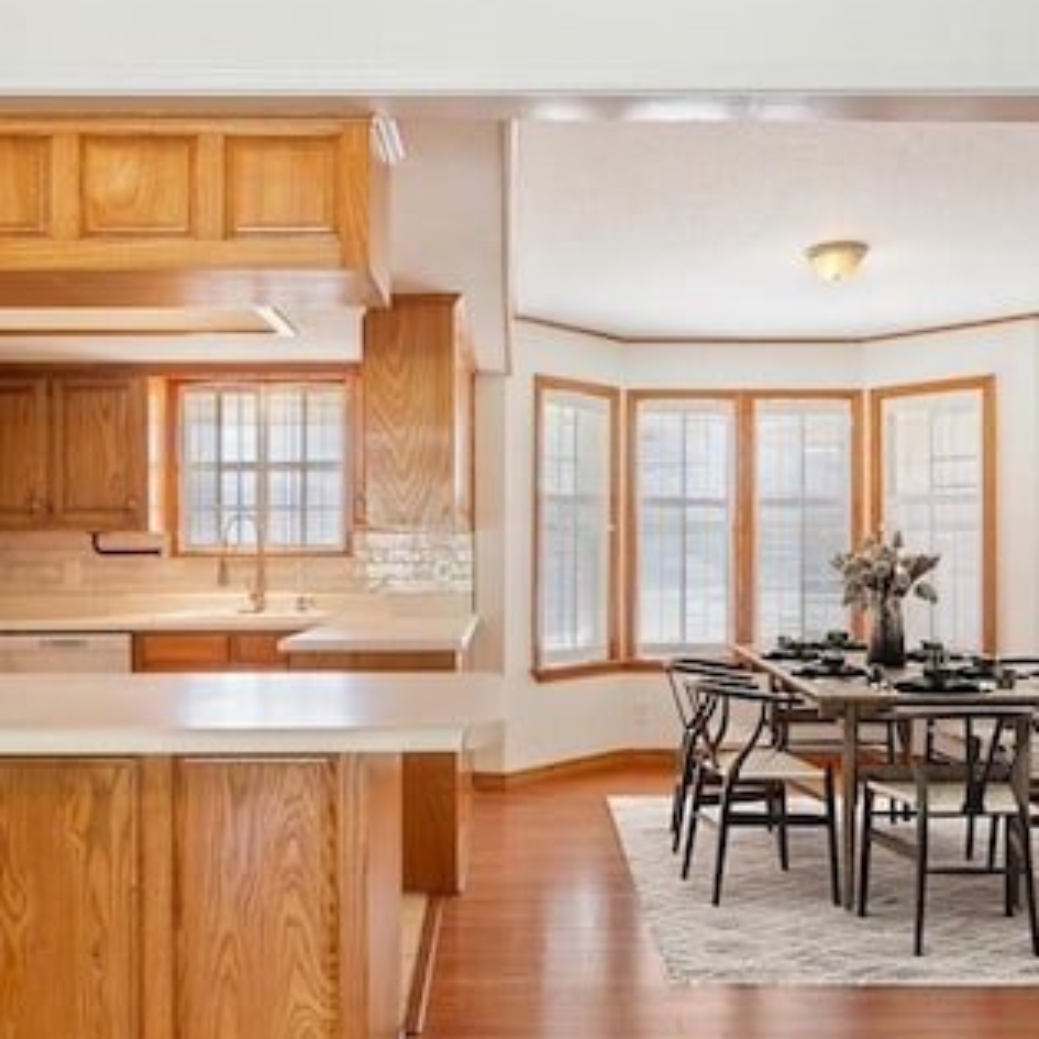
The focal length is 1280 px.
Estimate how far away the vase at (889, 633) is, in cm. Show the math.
Edges: (886, 597), (887, 668)
Physical span ≈ 27.5 cm
Apparent span = √((887 − 886)² + (668 − 597)²) = 71 px
Depth = focal length × physical span / apparent span = 1280 × 27.5 / 71 = 495.8 cm
